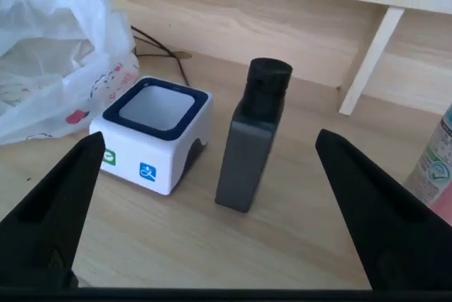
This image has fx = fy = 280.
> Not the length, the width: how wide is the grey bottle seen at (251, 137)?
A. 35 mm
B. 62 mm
A
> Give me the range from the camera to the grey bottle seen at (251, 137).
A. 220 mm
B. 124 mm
A
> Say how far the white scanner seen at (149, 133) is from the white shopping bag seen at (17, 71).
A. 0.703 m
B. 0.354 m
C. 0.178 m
B
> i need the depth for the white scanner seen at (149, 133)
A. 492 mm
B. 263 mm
B
